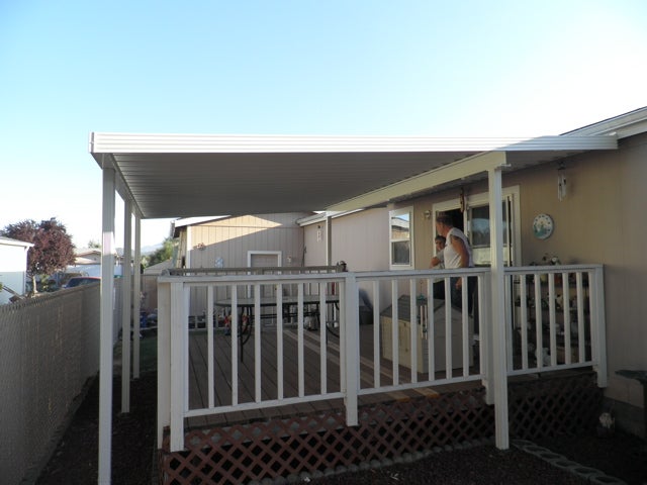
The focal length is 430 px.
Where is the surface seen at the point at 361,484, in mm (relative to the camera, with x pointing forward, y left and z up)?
(2824, -251, -1602)

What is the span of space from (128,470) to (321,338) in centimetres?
194

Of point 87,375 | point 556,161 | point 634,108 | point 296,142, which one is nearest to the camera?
point 296,142

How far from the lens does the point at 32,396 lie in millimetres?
3197

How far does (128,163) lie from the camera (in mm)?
3102

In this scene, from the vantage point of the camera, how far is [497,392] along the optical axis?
3342mm

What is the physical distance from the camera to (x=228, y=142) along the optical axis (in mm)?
2793

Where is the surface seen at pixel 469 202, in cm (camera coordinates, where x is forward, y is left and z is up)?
(530, -182, 50)

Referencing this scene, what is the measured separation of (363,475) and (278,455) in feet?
2.00

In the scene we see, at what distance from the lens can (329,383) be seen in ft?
11.9

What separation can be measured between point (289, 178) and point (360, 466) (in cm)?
256

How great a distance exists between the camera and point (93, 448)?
3.81 m

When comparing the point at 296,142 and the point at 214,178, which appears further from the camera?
the point at 214,178

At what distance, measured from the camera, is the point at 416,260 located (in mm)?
6535

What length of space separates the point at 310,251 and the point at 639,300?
31.0 ft

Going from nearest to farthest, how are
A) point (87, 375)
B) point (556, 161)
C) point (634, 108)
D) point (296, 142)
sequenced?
point (296, 142) < point (634, 108) < point (556, 161) < point (87, 375)

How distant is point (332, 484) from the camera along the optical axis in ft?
9.28

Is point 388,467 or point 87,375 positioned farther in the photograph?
point 87,375

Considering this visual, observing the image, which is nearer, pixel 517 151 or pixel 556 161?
pixel 517 151

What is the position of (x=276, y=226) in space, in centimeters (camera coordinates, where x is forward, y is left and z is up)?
(1276, 140, 47)

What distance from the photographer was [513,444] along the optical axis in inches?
134

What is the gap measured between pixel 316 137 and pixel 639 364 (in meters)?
3.16

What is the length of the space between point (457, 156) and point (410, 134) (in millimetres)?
593
